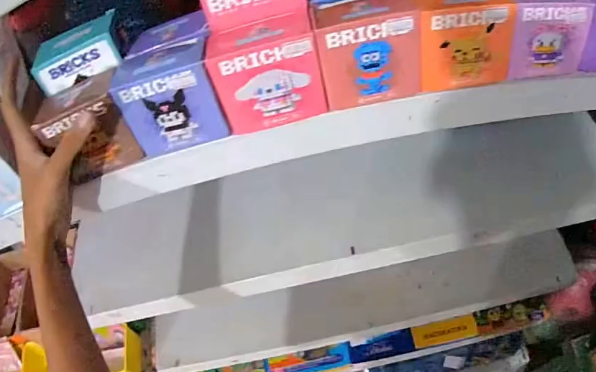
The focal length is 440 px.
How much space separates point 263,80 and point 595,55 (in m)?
0.298

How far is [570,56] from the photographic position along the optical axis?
0.338 meters

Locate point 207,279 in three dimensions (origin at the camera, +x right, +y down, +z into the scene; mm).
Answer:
(-127, 124, 593)

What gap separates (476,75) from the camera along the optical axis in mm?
347

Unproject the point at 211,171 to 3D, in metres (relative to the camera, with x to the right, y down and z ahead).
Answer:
(-0.078, -0.015, 0.394)

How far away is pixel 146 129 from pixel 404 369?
106.1cm

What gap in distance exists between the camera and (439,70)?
0.345 m

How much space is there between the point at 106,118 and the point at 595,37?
422 mm

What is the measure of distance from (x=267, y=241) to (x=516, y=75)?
0.385 metres

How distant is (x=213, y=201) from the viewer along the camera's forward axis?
26.15 inches

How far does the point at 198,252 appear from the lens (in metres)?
0.621

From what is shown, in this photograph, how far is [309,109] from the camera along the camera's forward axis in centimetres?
36.0

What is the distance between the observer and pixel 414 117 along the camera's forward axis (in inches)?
14.74

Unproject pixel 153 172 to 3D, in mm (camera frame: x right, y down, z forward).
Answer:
(-132, -16, 391)

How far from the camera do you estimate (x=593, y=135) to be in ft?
1.937

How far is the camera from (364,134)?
0.380 m
